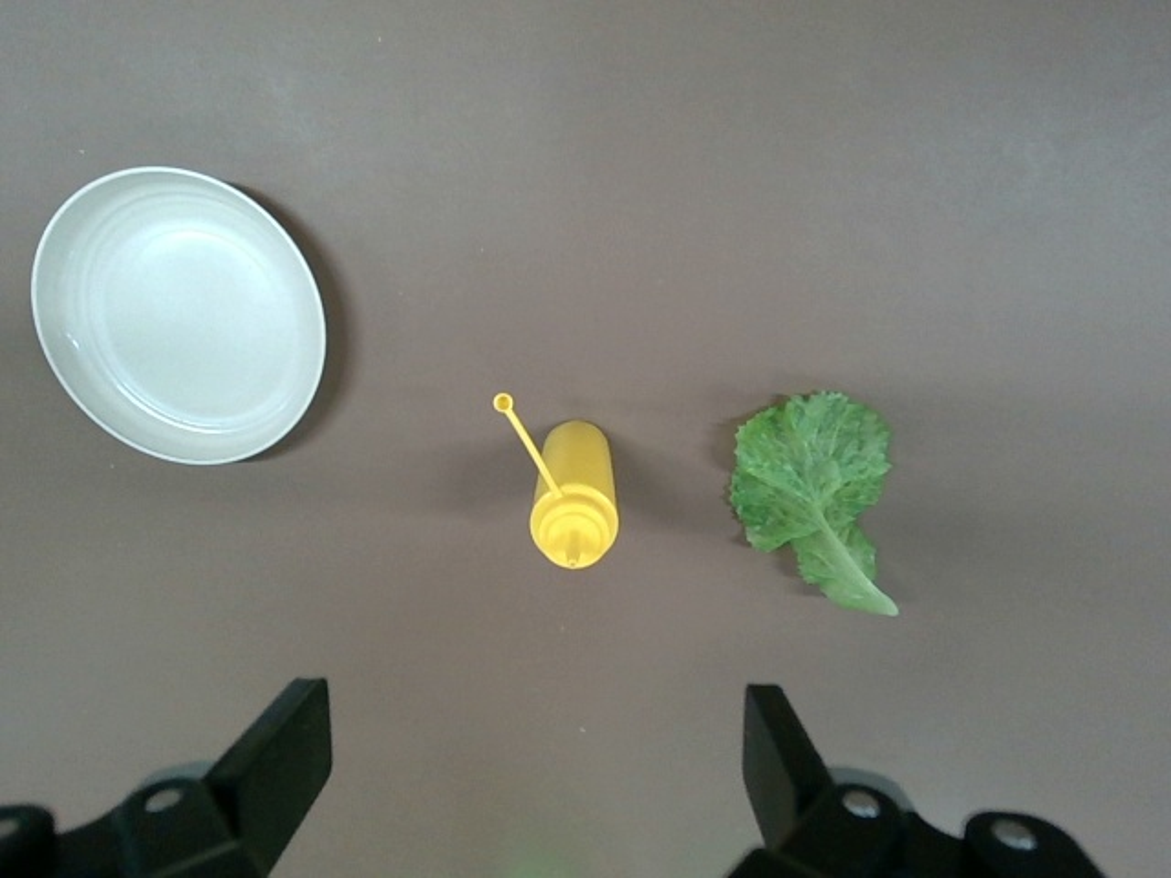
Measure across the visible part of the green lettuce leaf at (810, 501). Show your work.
Real size ≈ 13.7 cm
Opposite edges: (806, 398), (815, 584)
Size in pixels = √((815 - 806)² + (584 - 398)²) = 186 px
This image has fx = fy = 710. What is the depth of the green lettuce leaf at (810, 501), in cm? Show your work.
Depth = focal length · real size / size in pixels = 710 · 13.7 / 186 = 52.3 cm
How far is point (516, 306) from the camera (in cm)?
48.7
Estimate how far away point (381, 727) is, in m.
0.589
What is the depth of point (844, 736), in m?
0.580
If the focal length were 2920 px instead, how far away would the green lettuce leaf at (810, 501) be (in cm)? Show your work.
Depth = focal length · real size / size in pixels = 2920 · 13.7 / 186 = 215.1 cm
